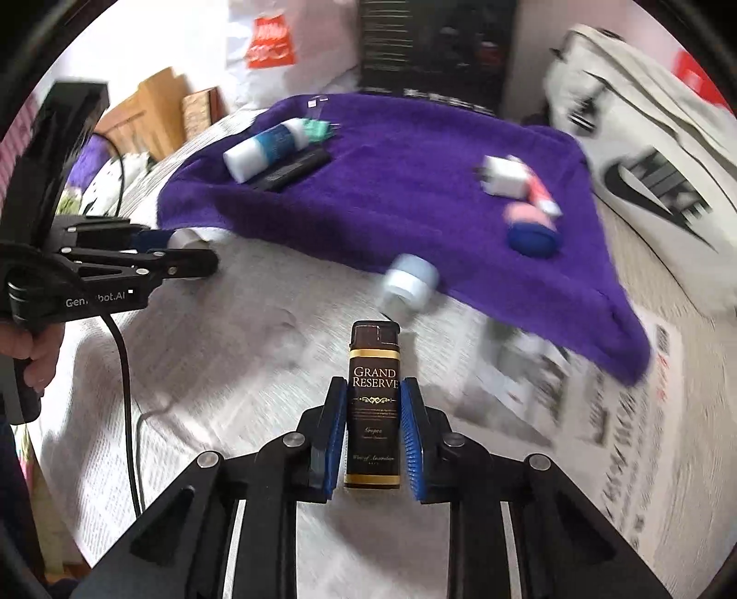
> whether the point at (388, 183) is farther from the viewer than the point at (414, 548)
yes
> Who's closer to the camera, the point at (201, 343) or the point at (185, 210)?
the point at (201, 343)
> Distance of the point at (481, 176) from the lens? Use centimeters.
19.7 centimetres
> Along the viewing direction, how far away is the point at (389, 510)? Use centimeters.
10.1 centimetres
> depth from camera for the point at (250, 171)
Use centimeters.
20.9 centimetres
